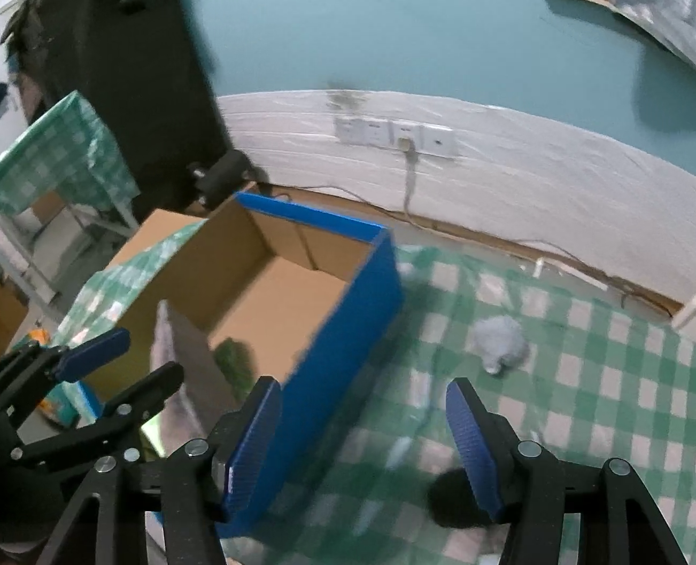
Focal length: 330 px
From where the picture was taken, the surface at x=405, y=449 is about 27.1 cm away.
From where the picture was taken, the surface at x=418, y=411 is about 29.1 cm away.
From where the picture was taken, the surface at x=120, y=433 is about 10.5 cm away.
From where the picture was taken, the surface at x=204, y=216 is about 105.8 cm away.
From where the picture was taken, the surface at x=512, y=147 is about 64.6 cm away.
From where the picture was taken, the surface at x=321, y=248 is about 37.3 cm away.
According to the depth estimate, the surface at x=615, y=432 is 23.9 cm from the camera.
